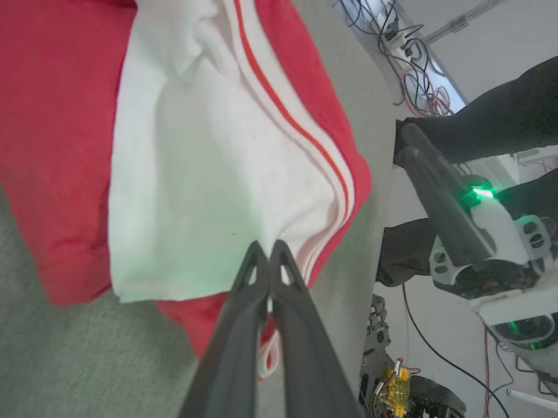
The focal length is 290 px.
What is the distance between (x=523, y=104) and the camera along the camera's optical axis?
22.77 inches

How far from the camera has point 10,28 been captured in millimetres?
117

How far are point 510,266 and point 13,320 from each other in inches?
10.24

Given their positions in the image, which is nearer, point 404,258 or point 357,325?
point 357,325

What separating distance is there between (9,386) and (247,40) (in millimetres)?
189

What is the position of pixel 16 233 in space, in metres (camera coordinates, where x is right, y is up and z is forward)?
(-0.116, -0.011, 0.119)

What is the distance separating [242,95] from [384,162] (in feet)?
0.86

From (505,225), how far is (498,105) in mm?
602

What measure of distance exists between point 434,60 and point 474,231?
1.50 m

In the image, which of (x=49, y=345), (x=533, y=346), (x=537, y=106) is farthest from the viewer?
(x=537, y=106)

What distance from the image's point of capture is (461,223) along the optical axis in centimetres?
17.5

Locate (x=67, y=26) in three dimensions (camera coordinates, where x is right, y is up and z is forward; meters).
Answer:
(-0.104, 0.090, 0.130)

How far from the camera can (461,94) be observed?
4.634ft

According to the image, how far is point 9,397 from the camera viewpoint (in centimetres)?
10.9

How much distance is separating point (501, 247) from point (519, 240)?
0.02 m

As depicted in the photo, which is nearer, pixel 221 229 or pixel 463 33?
pixel 221 229

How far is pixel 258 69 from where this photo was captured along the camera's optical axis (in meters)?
0.14

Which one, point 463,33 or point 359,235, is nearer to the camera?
point 359,235

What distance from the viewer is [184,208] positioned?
5.32 inches

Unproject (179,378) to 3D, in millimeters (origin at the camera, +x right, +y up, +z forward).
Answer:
(-54, -92, 154)

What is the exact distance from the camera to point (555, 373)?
199mm

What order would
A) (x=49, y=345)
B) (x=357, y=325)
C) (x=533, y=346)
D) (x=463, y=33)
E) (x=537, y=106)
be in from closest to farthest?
(x=49, y=345) → (x=533, y=346) → (x=357, y=325) → (x=537, y=106) → (x=463, y=33)

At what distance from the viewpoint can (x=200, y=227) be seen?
0.435 ft
